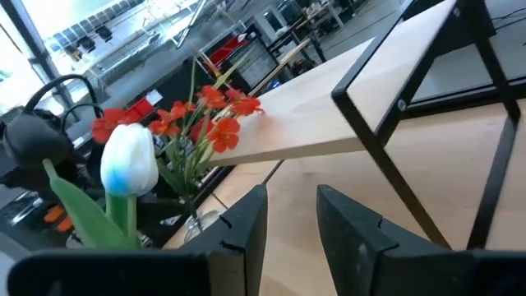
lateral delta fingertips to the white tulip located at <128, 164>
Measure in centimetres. left 9.2 cm
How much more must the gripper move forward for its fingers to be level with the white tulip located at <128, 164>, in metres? 0.050 m
